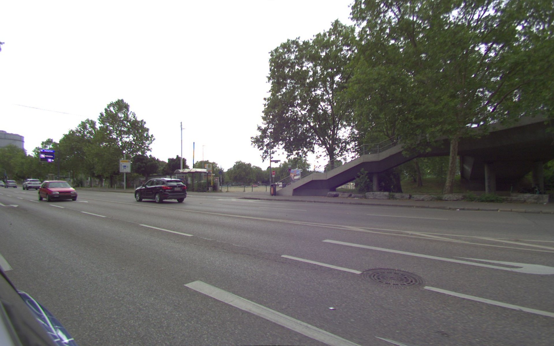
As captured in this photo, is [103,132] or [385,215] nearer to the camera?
[385,215]

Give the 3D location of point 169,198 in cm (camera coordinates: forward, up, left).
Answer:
(1742, -156, 626)

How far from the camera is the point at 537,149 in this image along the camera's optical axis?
2282 cm

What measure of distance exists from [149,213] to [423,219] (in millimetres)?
10700

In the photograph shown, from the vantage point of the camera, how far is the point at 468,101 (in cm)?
1594

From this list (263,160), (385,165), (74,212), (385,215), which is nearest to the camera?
(385,215)

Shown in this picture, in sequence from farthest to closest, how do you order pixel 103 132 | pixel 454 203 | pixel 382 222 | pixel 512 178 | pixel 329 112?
1. pixel 103 132
2. pixel 512 178
3. pixel 329 112
4. pixel 454 203
5. pixel 382 222

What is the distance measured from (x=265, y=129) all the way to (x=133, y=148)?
25.5 meters

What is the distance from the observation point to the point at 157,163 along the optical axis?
44.3 meters

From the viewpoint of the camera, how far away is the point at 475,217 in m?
11.1

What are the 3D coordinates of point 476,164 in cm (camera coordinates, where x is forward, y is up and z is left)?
(3177, 78, -2252)

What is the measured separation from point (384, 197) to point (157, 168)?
35.0 metres

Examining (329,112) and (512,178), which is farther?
(512,178)

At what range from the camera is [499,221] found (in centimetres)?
992

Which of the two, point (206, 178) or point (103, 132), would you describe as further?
point (103, 132)

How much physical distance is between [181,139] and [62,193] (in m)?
19.1

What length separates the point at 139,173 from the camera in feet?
144

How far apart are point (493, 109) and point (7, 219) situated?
24436 mm

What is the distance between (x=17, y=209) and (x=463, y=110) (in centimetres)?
2384

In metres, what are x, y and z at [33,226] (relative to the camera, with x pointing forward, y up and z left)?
(8.97, -1.66, 7.47)

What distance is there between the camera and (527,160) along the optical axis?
27.7m

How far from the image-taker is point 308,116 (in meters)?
31.4

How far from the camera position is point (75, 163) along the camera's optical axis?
6010 centimetres
